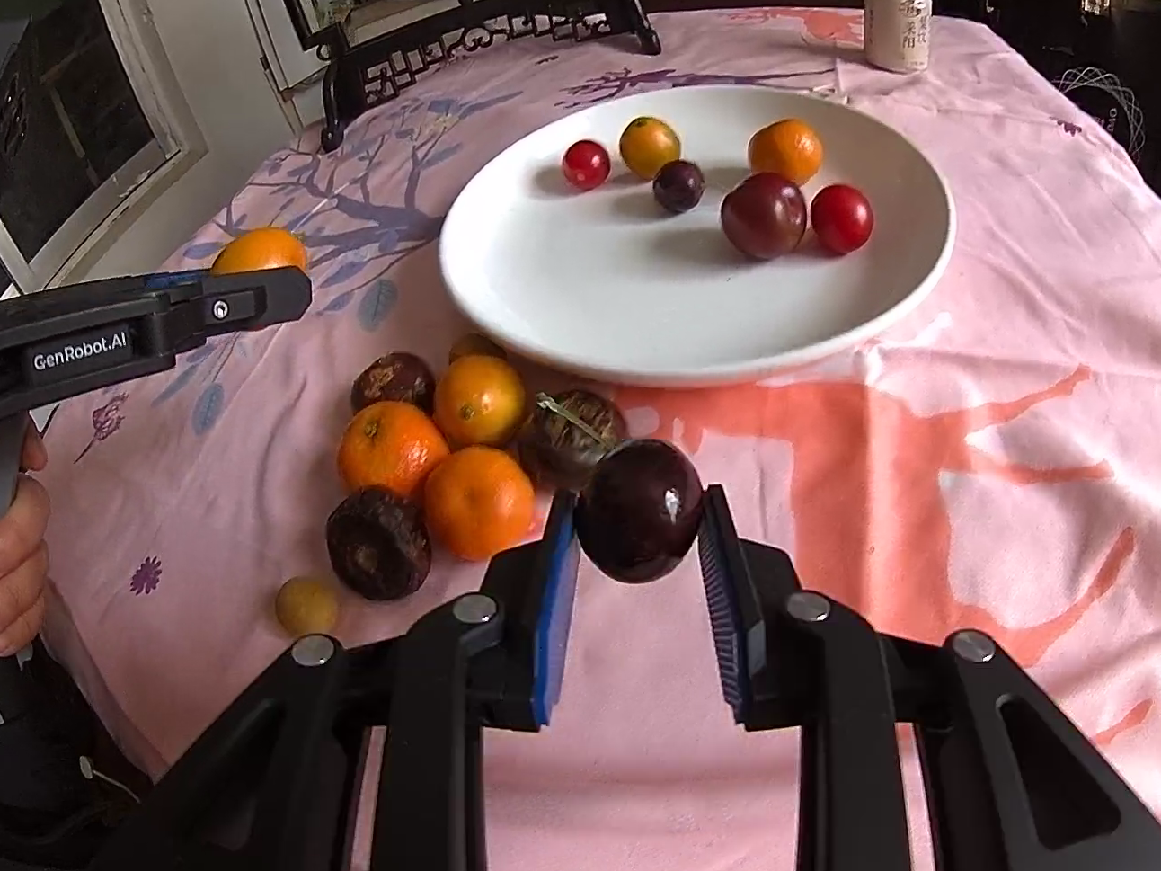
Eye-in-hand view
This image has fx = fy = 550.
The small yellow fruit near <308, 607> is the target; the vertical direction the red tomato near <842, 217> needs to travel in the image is down.
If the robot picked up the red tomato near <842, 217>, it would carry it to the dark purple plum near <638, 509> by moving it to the left in the frame.
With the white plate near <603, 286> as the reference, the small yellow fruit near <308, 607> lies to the left in the picture.
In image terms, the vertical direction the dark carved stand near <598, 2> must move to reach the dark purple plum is down.
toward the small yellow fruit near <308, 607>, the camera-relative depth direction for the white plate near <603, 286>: closer
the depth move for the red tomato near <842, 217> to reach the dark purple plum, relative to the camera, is closer
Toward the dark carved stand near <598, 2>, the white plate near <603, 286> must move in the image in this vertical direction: up.
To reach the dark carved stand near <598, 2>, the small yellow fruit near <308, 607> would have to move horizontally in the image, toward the right.
